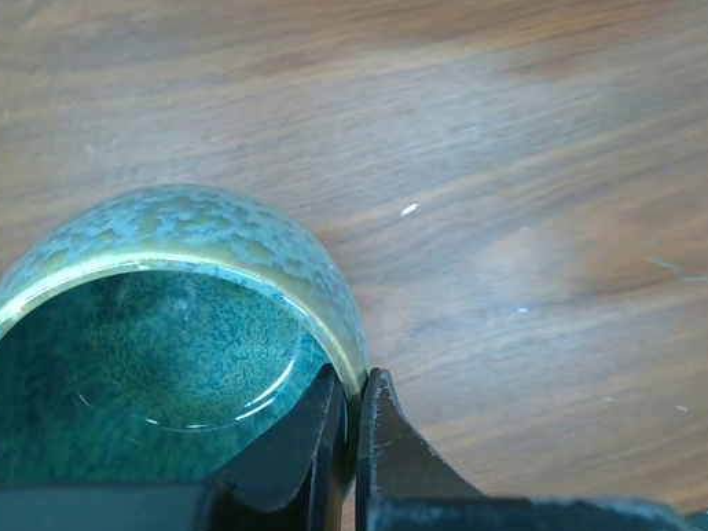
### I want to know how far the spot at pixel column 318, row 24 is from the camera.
Roughly 29.5 centimetres

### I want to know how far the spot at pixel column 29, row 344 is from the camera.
Roughly 14.3 centimetres

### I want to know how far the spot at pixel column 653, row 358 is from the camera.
Roughly 31.3 centimetres

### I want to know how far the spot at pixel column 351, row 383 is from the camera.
Roughly 12.3 centimetres

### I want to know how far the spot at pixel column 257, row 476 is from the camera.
Roughly 7.4 centimetres

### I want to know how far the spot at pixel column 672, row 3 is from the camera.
Roughly 30.1 centimetres

